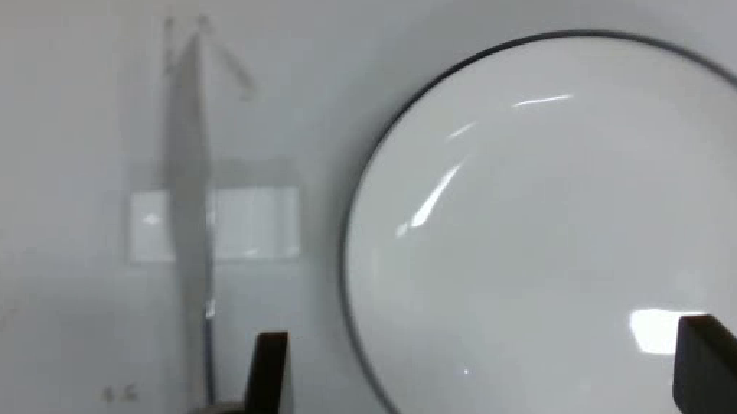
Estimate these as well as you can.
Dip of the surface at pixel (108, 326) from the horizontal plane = 0 deg
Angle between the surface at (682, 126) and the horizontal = 29 deg
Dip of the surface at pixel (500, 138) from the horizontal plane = 22 deg
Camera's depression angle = 81 deg
